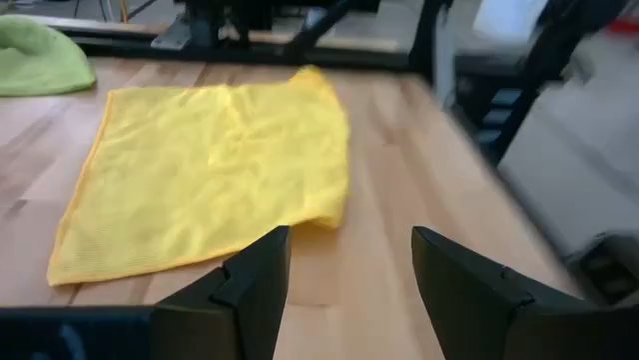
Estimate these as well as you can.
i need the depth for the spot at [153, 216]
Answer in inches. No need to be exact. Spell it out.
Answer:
Ten inches
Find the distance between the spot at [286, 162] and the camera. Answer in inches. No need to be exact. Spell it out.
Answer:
Thirteen inches
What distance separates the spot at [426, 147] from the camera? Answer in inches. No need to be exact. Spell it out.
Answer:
Fifteen inches
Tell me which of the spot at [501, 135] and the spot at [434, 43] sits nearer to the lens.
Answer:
The spot at [434, 43]
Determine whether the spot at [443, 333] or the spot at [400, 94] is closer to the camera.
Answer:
The spot at [443, 333]
